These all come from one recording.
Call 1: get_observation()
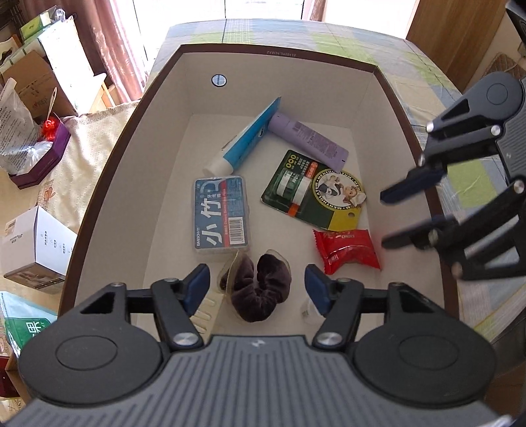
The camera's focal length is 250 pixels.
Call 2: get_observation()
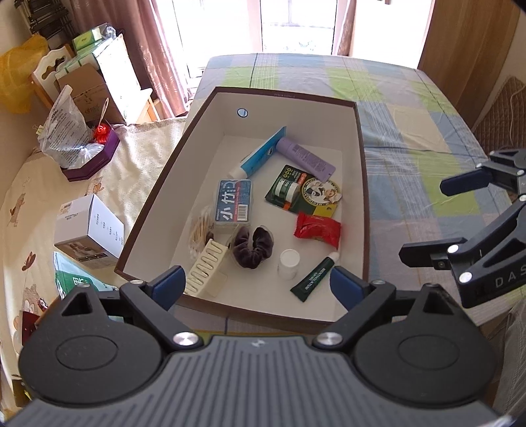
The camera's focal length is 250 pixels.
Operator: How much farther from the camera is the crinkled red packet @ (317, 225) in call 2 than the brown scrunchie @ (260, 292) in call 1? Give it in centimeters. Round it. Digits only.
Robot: 13
